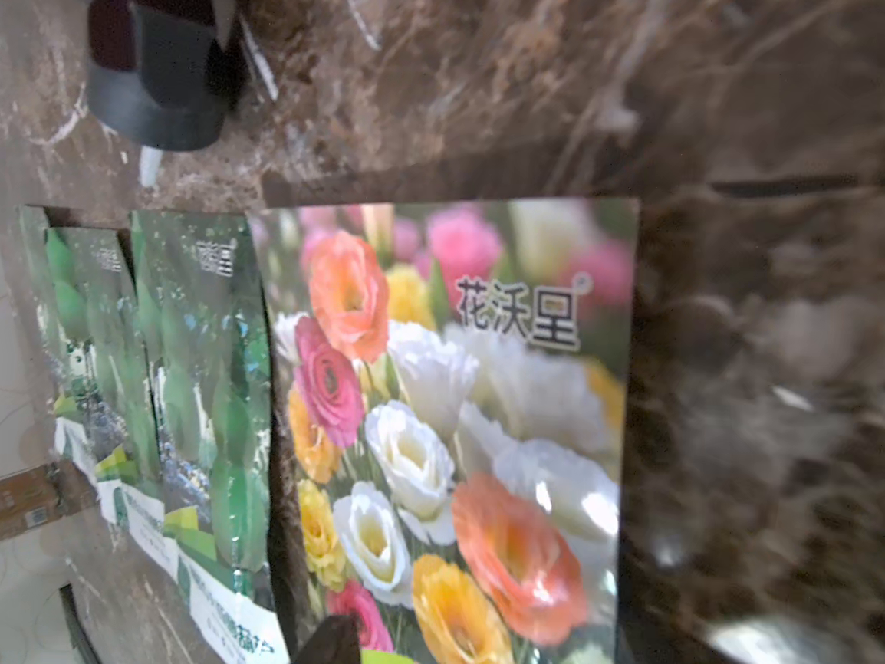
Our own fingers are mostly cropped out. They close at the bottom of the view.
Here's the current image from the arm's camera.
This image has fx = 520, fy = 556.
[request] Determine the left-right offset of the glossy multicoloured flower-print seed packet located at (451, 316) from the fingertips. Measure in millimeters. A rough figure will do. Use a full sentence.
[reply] The left-right offset of the glossy multicoloured flower-print seed packet located at (451, 316) with respect to the end effector is 7 mm to the left.
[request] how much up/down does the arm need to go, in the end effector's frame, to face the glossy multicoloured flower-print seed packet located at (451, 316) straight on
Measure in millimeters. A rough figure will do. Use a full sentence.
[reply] From the hand camera's perspective, the glossy multicoloured flower-print seed packet located at (451, 316) is offset from the gripper centerline by 46 mm up.
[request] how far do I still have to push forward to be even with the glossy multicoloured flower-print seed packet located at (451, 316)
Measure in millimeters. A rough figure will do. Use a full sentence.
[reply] Along the gripper's pointing direction, the glossy multicoloured flower-print seed packet located at (451, 316) lies ahead of the fingertips by 33 mm.
